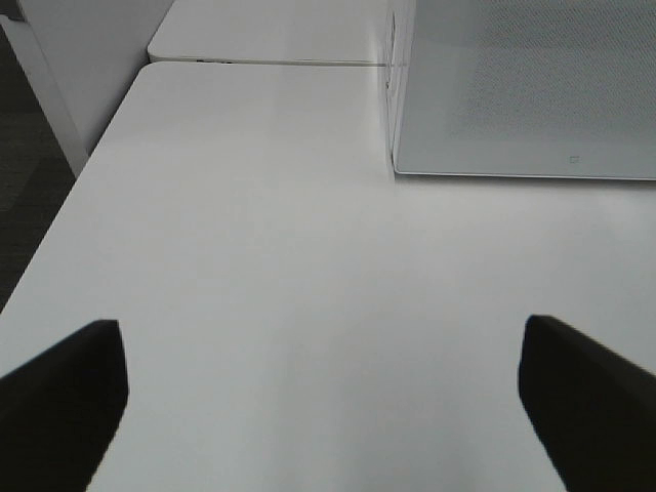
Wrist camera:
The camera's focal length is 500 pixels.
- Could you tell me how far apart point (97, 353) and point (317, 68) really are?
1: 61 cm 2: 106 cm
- 1
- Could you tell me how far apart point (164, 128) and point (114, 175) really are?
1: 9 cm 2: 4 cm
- 1
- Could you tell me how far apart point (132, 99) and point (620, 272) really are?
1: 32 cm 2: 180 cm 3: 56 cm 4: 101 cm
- 3
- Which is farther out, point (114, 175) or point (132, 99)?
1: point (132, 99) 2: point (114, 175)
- 1
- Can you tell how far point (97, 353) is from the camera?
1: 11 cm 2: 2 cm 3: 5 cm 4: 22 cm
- 1
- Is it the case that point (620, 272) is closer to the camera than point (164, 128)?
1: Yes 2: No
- 1
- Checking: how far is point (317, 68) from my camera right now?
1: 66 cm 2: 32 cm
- 1
